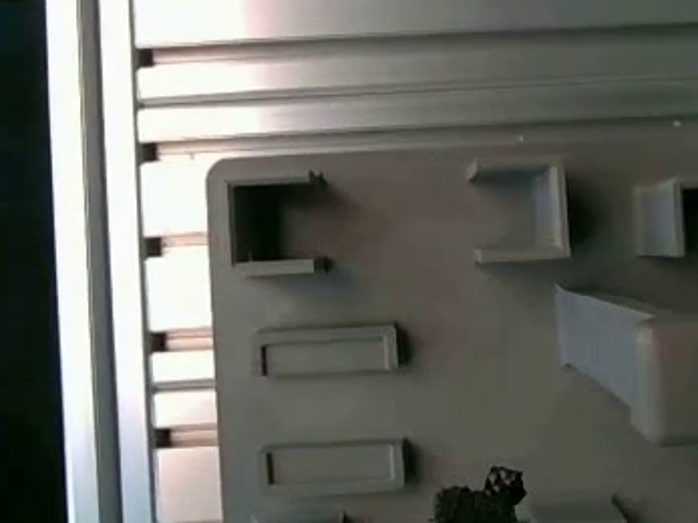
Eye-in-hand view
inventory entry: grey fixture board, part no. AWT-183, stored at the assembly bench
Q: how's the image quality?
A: a bit soft and grainy
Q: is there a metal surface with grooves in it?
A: yes, there's a shiny grooved metal surface.
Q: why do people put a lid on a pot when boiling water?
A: it keeps the heat in so the water boils faster.
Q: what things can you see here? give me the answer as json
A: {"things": ["grey board with raised holders", "grooved metal surface", "grey block-like part", "small black object with a rough texture"]}
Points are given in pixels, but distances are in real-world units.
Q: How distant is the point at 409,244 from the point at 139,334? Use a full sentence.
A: The straight-line distance between the point at 139,334 and the point at 409,244 is 11.8 centimeters.
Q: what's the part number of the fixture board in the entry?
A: the part number is AWT-183.
